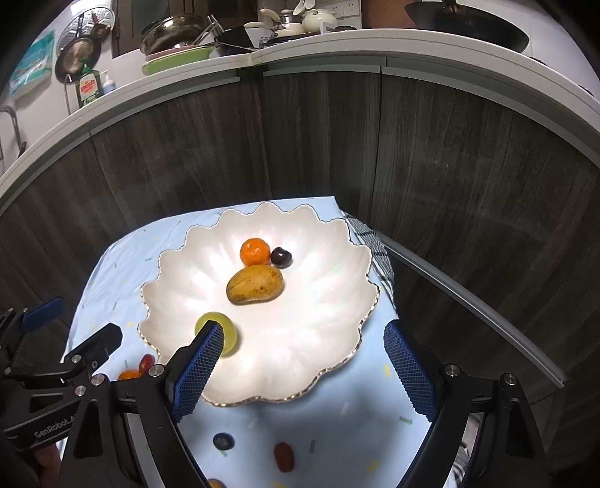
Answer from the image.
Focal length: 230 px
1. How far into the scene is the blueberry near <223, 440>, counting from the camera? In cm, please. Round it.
17
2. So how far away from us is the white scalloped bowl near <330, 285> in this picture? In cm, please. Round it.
30
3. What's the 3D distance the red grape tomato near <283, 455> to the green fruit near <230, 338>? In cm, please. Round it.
13
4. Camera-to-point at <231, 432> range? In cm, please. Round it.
18
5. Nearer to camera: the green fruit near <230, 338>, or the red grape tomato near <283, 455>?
red grape tomato
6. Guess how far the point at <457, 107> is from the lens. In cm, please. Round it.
20
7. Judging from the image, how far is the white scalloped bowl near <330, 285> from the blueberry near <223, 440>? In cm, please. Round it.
23
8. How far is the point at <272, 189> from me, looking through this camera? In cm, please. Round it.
72
